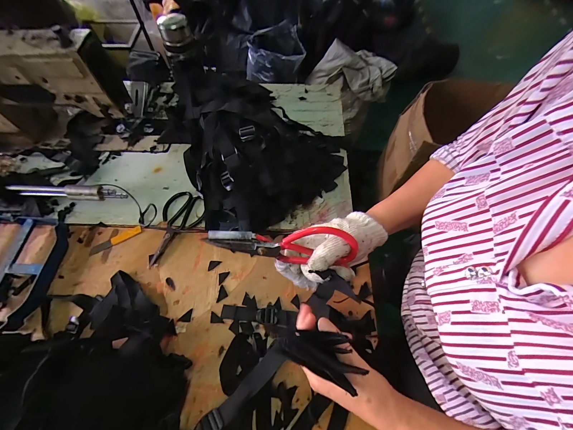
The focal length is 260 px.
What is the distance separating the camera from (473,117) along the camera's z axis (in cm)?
102.9

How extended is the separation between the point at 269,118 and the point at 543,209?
0.447 metres

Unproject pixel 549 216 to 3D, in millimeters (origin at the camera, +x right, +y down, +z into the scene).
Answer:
(182, 1, 176)

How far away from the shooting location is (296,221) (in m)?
0.575

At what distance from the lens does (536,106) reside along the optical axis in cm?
21.7

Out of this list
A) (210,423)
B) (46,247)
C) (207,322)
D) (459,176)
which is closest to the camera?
(459,176)

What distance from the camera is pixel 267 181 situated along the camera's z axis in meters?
0.496

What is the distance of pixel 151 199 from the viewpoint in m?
0.604

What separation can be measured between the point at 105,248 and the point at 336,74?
3.934 ft

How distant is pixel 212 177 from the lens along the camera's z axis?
510 millimetres

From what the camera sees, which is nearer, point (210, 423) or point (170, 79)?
point (210, 423)

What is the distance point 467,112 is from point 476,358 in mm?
1124

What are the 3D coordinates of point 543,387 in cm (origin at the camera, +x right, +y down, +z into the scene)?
(17.6, 11.8, 17.5)

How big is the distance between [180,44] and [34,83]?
30.3 cm

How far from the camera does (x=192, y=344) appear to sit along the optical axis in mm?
465

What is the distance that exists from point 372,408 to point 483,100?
3.983ft

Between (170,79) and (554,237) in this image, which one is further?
(170,79)

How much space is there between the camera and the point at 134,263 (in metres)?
0.529

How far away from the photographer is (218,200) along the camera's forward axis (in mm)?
525

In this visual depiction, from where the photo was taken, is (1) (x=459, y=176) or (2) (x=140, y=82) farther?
(2) (x=140, y=82)

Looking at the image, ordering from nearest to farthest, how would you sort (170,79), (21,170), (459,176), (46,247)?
(459,176)
(46,247)
(21,170)
(170,79)

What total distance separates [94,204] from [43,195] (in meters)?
0.098

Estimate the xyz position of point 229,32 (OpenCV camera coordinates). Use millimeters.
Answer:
(-280, -899, 1262)
